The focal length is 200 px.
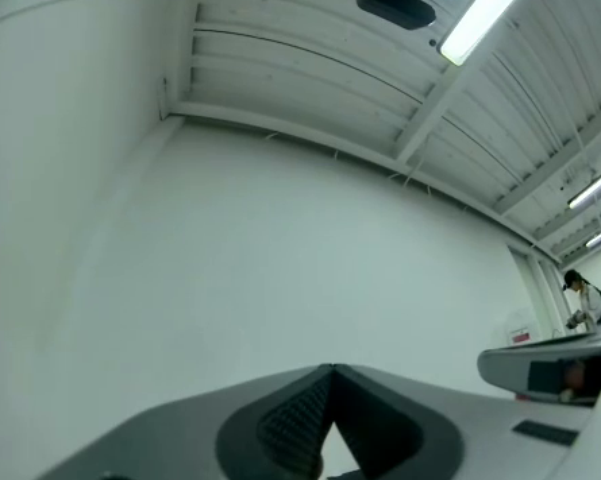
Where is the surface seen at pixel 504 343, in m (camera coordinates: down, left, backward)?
(0.825, -1.656, -1.031)

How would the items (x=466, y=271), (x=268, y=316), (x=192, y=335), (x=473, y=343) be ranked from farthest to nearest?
(x=466, y=271)
(x=473, y=343)
(x=268, y=316)
(x=192, y=335)

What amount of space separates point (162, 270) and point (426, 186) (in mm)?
2472

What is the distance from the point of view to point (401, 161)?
5.676 ft

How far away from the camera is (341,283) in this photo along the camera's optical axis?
102.5cm

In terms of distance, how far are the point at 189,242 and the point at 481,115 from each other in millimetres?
2577

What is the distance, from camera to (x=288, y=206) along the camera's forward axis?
126.2cm

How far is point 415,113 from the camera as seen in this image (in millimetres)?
1511

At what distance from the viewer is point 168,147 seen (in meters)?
1.319

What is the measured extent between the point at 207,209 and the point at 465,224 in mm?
2525

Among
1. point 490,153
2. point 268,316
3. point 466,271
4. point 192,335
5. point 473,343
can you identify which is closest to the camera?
point 192,335

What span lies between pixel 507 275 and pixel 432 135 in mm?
1829

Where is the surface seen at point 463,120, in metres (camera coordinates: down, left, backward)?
(-1.218, -1.499, -1.456)

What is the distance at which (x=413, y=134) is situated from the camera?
152.9 cm

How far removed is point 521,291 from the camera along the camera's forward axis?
1.562 m

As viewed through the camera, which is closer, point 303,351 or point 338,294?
point 303,351

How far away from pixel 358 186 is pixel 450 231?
1054 millimetres

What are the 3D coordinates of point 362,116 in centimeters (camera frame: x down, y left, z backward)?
(-110.6, -50.8, -162.3)

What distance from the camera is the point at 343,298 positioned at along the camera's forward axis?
3.200ft

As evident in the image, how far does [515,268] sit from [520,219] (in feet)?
4.086

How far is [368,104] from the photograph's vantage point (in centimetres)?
152.9

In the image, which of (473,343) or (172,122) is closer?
(473,343)

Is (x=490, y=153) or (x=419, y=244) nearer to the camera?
(x=419, y=244)
